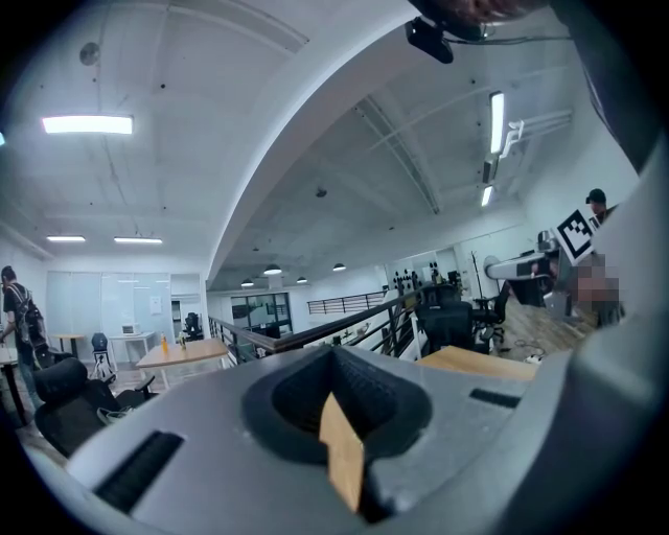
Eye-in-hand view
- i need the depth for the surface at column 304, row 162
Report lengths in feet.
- 8.3 feet
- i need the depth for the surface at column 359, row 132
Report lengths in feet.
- 6.8 feet
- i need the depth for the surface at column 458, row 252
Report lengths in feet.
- 16.1 feet
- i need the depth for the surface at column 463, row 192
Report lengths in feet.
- 12.7 feet
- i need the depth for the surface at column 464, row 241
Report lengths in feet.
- 15.1 feet
